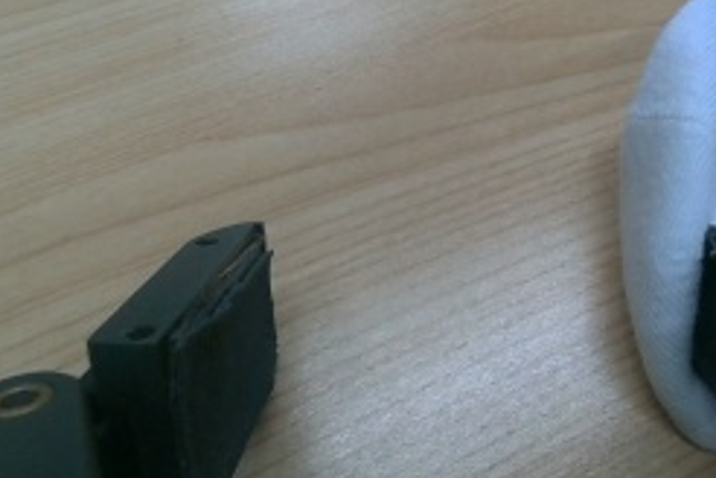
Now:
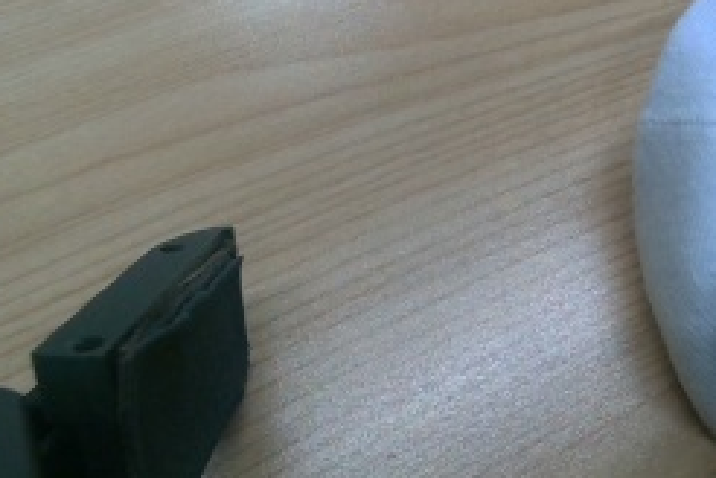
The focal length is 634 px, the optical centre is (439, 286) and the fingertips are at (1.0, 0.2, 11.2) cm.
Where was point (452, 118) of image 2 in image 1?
[431, 194]
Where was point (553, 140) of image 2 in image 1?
[534, 217]
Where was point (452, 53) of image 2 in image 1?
[433, 124]
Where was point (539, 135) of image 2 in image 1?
[520, 211]
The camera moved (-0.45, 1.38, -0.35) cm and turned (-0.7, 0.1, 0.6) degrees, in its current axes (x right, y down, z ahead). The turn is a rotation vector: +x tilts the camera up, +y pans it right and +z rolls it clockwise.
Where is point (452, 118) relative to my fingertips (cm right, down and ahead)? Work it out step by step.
Same point in image 1: (431, 194)
Lens distortion: small
With the camera's turn undone = (431, 194) rotated by (0.7, -0.1, -0.6) degrees = (429, 186)
Shift in y = 186 - 118 = 68 px
Pixels from centre = 186 - 286 = -100 px
Depth = (focal length * move down - pixels from centre * move ahead) / shift = (634 * 1.38 - (-100) * (-0.35)) / 68 = (874.92 - 35) / 68 = 839.92 / 68 = 12.4 cm
Right of the camera = (x - centre x) * depth / focal length = (452 - 439) * 12.4 / 634 = 0.3 cm
Down from the camera = (y - centre y) * depth / focal length = (118 - 286) * 12.4 / 634 = -3.3 cm
From the fingertips = (right, down, depth) - fingertips = (0.3, -3.3, 12.4) - (1.0, 0.2, 11.2) = (-0.7, -3.5, 1.2) cm
Between the fingers? no
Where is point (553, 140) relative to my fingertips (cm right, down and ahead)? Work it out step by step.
Same point in image 1: (534, 217)
Lens distortion: small
With the camera's turn undone = (534, 217) rotated by (0.7, -0.1, -0.6) degrees = (532, 208)
Shift in y = 208 - 140 = 68 px
Pixels from centre = 208 - 286 = -78 px
Depth = (focal length * move down - pixels from centre * move ahead) / shift = (634 * 1.38 - (-78) * (-0.35)) / 68 = (874.92 - 27.3) / 68 = 847.62 / 68 = 12.5 cm
Right of the camera = (x - centre x) * depth / focal length = (553 - 439) * 12.5 / 634 = 2.2 cm
Down from the camera = (y - centre y) * depth / focal length = (140 - 286) * 12.5 / 634 = -2.9 cm
From the fingertips = (right, down, depth) - fingertips = (2.2, -2.9, 12.5) - (1.0, 0.2, 11.2) = (1.2, -3.1, 1.3) cm
Between the fingers? no
